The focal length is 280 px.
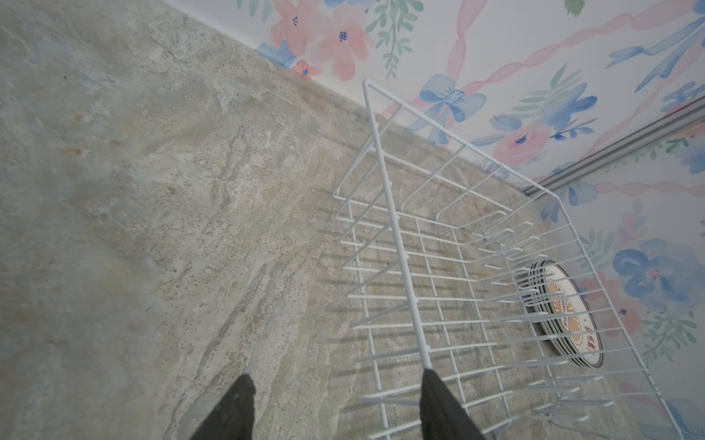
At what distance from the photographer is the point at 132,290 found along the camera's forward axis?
0.174 m

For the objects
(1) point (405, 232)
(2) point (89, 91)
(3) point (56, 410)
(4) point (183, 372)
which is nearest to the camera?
(3) point (56, 410)

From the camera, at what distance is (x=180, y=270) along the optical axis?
197 mm

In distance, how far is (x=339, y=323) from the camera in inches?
10.40

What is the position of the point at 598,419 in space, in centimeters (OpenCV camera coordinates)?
(43.0, 32.9, 52.0)

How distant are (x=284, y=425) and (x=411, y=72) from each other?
0.472 m

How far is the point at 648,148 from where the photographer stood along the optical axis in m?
0.725

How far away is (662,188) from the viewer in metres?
0.696

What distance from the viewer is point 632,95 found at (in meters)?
0.620

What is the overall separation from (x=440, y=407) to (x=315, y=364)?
0.178 metres

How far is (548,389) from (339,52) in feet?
1.805

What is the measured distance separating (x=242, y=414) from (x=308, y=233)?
0.212m

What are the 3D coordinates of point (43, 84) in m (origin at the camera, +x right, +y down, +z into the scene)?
(-0.225, -0.092, 0.191)

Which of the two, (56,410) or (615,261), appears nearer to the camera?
(56,410)

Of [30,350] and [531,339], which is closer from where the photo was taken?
[30,350]

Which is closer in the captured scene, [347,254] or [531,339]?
[347,254]

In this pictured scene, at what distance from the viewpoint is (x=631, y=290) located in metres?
0.703

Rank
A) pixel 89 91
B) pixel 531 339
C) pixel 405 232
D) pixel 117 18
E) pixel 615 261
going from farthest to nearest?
pixel 615 261
pixel 531 339
pixel 405 232
pixel 117 18
pixel 89 91

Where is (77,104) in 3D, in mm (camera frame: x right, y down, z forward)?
(-208, -82, 200)

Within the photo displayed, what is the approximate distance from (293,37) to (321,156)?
0.165 metres

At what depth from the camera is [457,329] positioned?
374 mm

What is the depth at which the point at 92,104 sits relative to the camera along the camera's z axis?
20.6 cm

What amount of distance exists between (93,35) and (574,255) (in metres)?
1.018
